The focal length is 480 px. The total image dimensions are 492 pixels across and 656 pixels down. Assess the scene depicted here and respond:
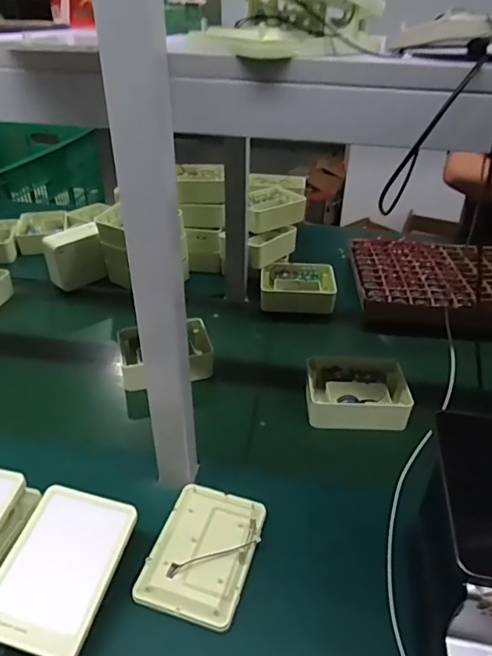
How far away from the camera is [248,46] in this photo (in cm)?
34.5

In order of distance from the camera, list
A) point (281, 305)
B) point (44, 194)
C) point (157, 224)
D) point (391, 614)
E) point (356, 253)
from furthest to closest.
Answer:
point (44, 194)
point (356, 253)
point (281, 305)
point (391, 614)
point (157, 224)

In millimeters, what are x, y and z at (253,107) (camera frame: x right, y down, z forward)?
(6, -173, 375)

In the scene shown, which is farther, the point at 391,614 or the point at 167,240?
the point at 391,614

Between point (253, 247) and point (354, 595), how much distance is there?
601mm

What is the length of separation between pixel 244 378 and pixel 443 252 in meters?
0.56

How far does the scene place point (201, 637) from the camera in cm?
45.1

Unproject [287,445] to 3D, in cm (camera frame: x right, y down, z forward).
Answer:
(5.7, 16.0, 65.3)

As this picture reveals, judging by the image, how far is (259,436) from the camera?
662 mm

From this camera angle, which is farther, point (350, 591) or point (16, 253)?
point (16, 253)

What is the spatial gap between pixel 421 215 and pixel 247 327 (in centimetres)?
171.7

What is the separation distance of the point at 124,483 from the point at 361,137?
458 mm

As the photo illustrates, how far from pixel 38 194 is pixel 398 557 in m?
1.53

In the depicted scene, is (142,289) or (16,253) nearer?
(142,289)

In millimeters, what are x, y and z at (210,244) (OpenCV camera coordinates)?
(-74, -172, 993)

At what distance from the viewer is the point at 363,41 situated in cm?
37.9

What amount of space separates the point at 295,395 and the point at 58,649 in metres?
0.43

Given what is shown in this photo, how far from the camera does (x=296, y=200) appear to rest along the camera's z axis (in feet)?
3.33

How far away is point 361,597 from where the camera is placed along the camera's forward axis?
0.48 m

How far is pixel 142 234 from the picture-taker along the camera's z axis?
1.315ft

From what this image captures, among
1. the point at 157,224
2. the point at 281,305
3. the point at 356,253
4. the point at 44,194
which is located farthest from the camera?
the point at 44,194

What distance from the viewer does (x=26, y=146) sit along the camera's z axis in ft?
5.82

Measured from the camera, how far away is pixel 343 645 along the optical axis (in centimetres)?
44.8
